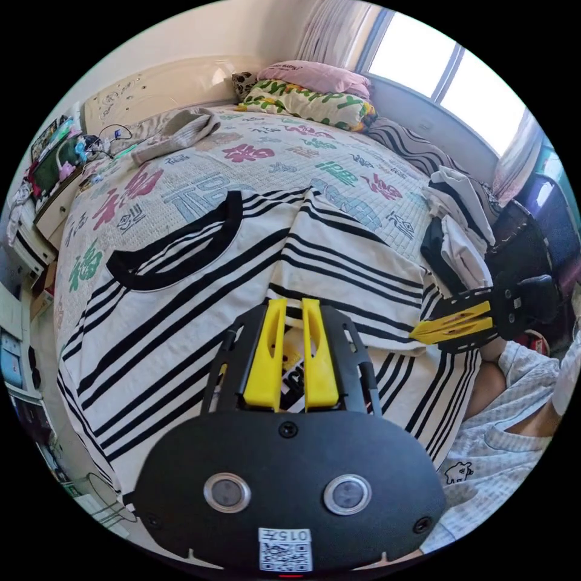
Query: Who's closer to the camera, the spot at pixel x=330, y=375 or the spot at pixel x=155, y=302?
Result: spot at pixel x=330, y=375
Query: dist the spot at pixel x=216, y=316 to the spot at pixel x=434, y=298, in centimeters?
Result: 31.3
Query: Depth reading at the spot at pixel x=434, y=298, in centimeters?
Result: 22.3
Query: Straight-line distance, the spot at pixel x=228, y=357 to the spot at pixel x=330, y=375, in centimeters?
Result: 4.9
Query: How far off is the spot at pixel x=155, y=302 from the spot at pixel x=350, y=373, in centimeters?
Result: 19.9
